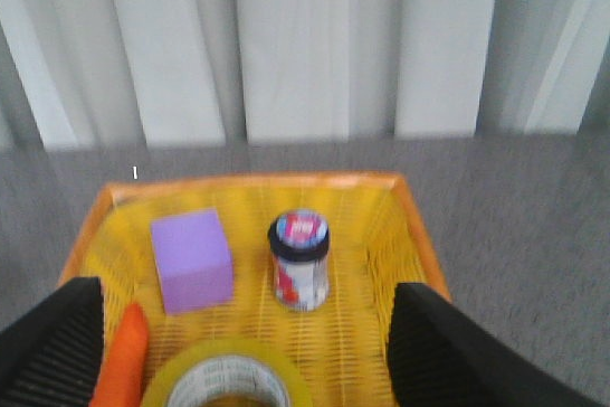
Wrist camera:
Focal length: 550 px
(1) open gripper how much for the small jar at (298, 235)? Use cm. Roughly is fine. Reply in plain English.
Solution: The physical width of the small jar at (298, 235) comes out to 4 centimetres.
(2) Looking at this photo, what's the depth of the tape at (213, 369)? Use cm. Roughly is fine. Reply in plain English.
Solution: The tape at (213, 369) lies at roughly 39 centimetres from the camera.
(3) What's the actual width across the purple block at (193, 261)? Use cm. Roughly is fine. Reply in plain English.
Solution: Edge to edge, the purple block at (193, 261) spans 6 centimetres.
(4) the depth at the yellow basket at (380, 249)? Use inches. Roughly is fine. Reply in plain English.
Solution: Seen from the camera, the yellow basket at (380, 249) lies at a depth of 19 inches.
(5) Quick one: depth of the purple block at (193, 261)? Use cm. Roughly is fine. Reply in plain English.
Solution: The purple block at (193, 261) appears at a camera distance of 44 centimetres.
